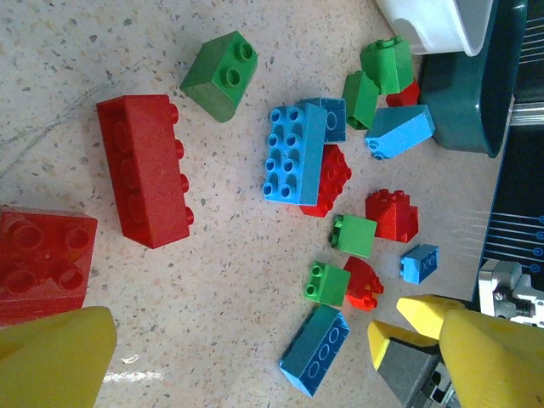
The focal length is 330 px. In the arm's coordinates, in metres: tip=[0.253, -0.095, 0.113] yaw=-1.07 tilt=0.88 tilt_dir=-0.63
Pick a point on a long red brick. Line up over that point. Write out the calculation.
Long red brick: at (143, 170)
Going straight down, the gripper lands at: (124, 253)
Error right in the picture ~ -0.003 m
Error up in the picture ~ 0.042 m
Picture right, in the arm's axes = (cos(yaw), sin(yaw)) = (cos(-1.07), sin(-1.07)) = (0.480, -0.877)
Picture up, in the arm's axes = (-sin(yaw), cos(yaw)) = (0.877, 0.480)
Move = error right * picture right + error up * picture up = -0.003 * (0.480, -0.877) + 0.042 * (0.877, 0.480) = (0.035, 0.023) m
Target = tip + move = (0.253, -0.095) + (0.035, 0.023) = (0.288, -0.072) m
Distance to move = sqrt(0.035**2 + 0.023**2) = 0.042 m
Lined up already (within 0.02 m)? 0.042 >= 0.02, so no
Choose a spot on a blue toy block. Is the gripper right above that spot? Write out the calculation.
Blue toy block: at (293, 153)
Going straight down, the gripper lands at: (124, 253)
Error right in the picture ~ 0.099 m
Error up in the picture ~ 0.050 m
Picture right, in the arm's axes = (cos(yaw), sin(yaw)) = (cos(-1.07), sin(-1.07)) = (0.480, -0.877)
Picture up, in the arm's axes = (-sin(yaw), cos(yaw)) = (0.877, 0.480)
Move = error right * picture right + error up * picture up = 0.099 * (0.480, -0.877) + 0.050 * (0.877, 0.480) = (0.091, -0.063) m
Target = tip + move = (0.253, -0.095) + (0.091, -0.063) = (0.344, -0.158) m
Distance to move = sqrt(0.091**2 + (-0.063)**2) = 0.111 m
Lined up (within 0.02 m)? 0.111 >= 0.02, so no
